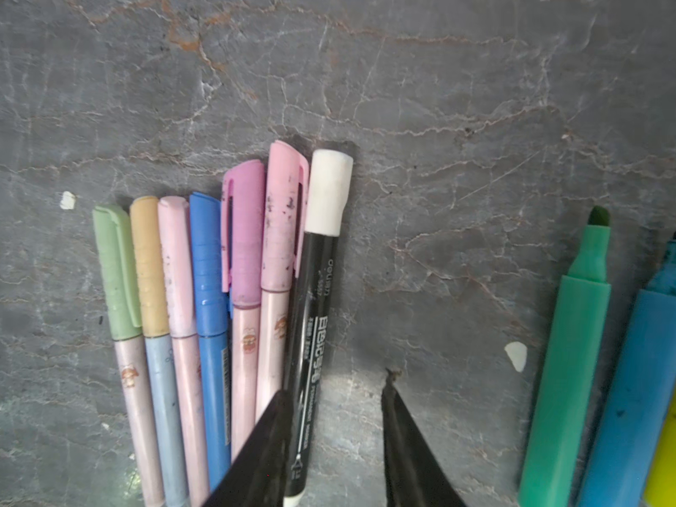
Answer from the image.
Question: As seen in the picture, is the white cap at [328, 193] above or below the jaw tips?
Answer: above

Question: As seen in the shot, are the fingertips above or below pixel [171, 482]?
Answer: above

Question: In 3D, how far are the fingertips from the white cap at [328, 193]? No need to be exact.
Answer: approx 7 centimetres

